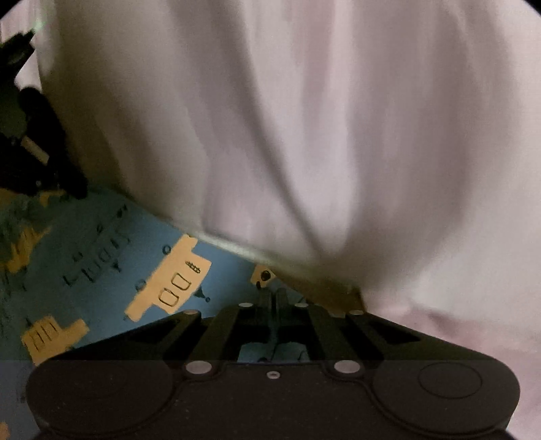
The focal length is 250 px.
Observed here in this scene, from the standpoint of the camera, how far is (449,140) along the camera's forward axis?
12.2cm

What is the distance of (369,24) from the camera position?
10.3 centimetres

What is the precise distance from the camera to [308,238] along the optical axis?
0.22 m

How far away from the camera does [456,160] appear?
125 millimetres

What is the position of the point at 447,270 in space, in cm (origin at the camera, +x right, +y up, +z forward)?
(13.8, -3.1, 16.7)

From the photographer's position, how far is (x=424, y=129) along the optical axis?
13.0 cm

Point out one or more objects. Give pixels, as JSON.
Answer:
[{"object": "car-print cloth", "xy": [112, 257]}, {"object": "pants", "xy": [304, 135]}]

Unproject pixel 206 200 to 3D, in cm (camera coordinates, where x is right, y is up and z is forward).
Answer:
(-6.4, 3.0, 23.4)

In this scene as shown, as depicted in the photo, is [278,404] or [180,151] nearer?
[278,404]

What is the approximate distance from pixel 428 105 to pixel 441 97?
0.01 m

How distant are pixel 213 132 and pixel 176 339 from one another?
171 mm

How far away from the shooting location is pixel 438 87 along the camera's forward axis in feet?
0.36

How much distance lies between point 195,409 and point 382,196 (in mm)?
178

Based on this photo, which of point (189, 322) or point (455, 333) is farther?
point (455, 333)

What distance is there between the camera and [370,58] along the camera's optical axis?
11.8 centimetres

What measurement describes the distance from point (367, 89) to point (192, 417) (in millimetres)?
172

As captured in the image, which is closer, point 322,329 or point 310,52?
point 322,329

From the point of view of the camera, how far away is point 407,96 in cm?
12.3
